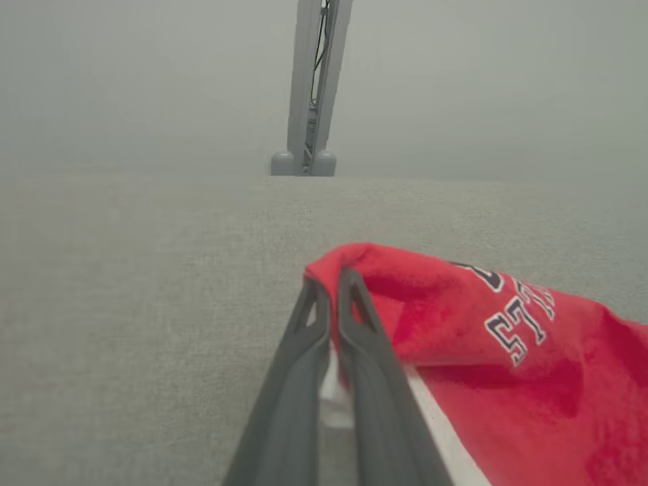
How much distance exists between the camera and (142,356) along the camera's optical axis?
0.588ft

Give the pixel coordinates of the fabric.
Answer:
(428, 304)

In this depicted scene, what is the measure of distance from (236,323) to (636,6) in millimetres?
753

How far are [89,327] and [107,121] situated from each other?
45.0 centimetres

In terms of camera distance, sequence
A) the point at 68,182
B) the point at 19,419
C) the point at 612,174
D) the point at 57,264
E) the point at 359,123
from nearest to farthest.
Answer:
the point at 19,419
the point at 57,264
the point at 68,182
the point at 359,123
the point at 612,174

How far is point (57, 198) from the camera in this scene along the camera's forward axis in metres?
0.268

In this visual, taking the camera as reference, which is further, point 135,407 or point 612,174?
point 612,174

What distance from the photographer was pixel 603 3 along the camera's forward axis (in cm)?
50.9

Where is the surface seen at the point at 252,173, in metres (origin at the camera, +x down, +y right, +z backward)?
(-0.121, -0.125, -0.629)

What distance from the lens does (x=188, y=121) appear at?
1.797 ft

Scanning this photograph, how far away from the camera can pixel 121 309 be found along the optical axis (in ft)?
0.652

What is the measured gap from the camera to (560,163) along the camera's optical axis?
723 millimetres

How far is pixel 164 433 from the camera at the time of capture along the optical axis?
15.5 cm

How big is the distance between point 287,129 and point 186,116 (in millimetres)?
153

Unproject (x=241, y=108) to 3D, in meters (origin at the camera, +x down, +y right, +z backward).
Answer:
(-0.203, -0.124, -0.546)

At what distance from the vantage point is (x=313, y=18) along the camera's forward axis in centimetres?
47.8

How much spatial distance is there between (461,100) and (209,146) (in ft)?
1.411

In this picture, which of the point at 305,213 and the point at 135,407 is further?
the point at 305,213
